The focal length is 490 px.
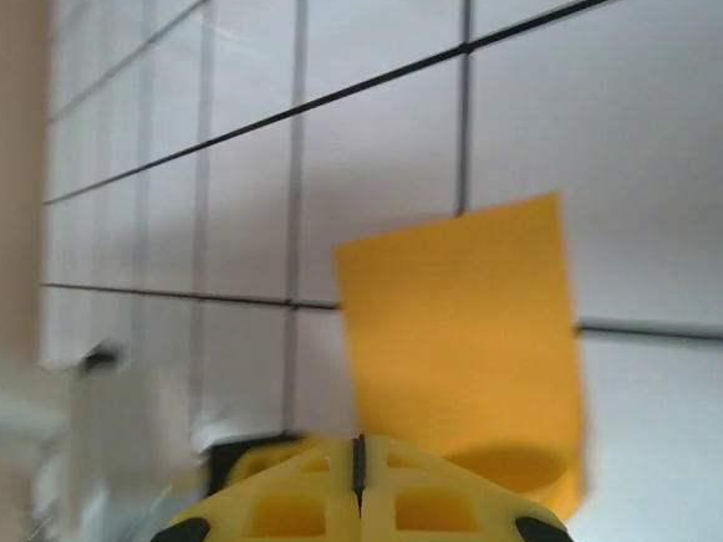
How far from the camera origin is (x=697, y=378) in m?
0.130

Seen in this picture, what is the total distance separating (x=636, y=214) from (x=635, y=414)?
0.187 feet

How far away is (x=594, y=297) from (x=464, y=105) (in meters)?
0.084

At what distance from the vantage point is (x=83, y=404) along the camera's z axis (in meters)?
0.112

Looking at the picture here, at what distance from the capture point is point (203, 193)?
0.322 m

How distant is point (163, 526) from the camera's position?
114mm

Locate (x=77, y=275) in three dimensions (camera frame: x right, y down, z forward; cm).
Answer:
(-30.1, 0.5, 51.0)

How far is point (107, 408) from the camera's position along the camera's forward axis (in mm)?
113

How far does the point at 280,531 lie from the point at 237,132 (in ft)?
0.873

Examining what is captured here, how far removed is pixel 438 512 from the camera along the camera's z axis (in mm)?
71

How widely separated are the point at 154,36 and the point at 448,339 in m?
0.355

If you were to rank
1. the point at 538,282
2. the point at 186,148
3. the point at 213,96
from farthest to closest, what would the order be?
the point at 186,148
the point at 213,96
the point at 538,282

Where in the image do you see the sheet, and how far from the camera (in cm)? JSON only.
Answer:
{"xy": [462, 342], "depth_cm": 18.0}

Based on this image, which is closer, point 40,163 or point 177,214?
point 177,214

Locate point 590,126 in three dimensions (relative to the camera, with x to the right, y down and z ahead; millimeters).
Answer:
(70, -44, 152)

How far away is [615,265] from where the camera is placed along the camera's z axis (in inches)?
5.72

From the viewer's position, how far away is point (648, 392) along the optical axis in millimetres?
137

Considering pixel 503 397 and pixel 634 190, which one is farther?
pixel 503 397
